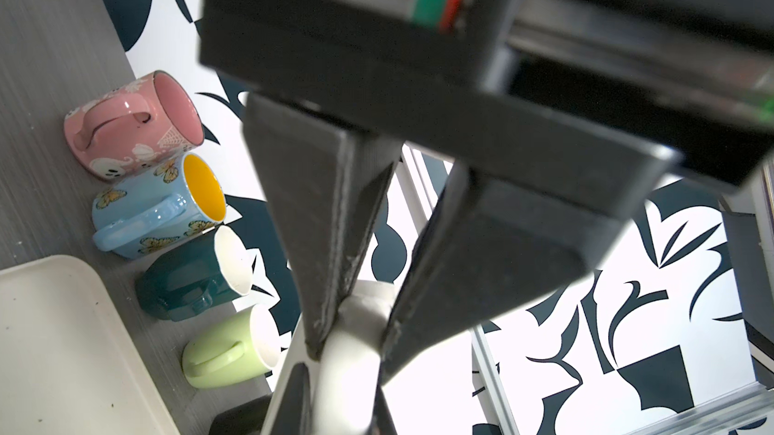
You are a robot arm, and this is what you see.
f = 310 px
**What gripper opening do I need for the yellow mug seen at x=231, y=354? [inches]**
2.9

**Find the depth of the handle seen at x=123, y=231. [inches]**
11.4

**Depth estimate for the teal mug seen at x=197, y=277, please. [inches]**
13.4

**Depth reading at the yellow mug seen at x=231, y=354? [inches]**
13.6

